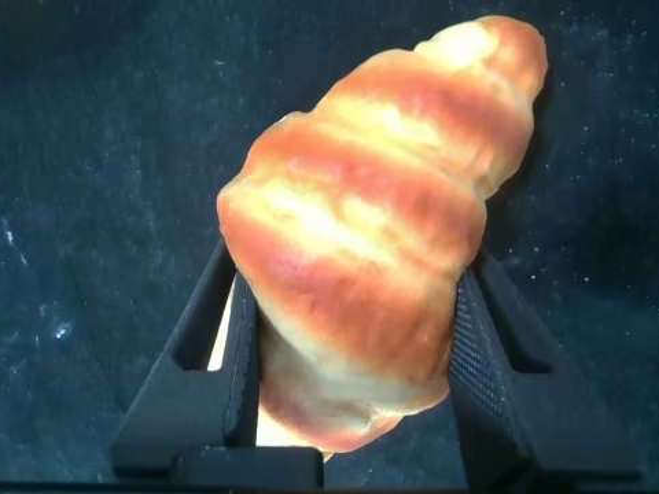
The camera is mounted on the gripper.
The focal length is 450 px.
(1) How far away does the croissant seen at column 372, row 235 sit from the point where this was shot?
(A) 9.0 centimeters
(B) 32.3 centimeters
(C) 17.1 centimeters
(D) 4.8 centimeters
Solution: A
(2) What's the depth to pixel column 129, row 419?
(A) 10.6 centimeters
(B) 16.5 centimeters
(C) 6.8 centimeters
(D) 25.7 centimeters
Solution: C
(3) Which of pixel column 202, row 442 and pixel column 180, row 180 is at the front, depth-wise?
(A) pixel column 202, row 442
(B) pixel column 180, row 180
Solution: A
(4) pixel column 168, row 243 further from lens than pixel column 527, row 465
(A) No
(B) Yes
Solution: B
